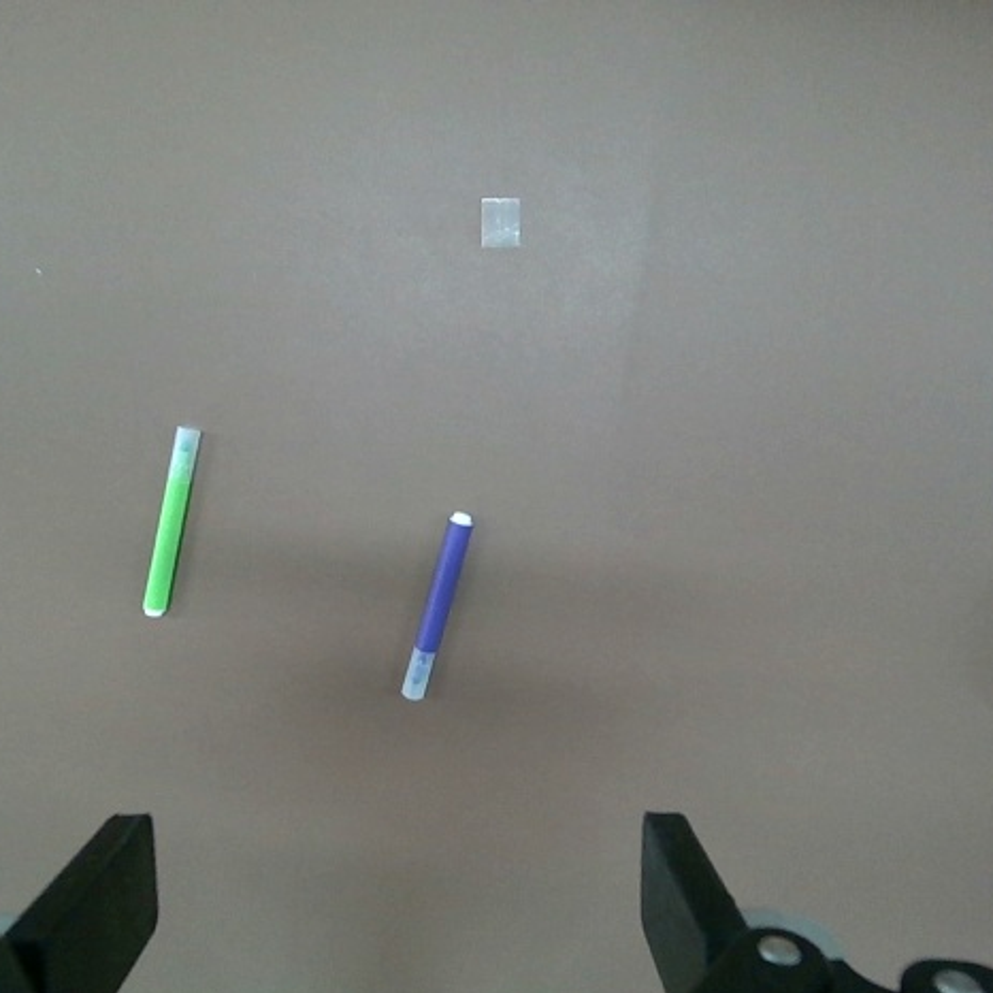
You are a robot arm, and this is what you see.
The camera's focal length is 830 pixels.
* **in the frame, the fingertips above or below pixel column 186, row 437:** below
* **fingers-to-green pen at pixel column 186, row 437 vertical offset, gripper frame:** 8.3 cm up
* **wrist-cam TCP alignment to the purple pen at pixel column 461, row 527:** 1.6 cm right / 2.4 cm up
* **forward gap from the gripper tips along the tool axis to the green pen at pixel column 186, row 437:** 39.0 cm
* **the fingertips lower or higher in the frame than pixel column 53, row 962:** higher
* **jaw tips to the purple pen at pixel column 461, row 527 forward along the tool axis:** 38.3 cm
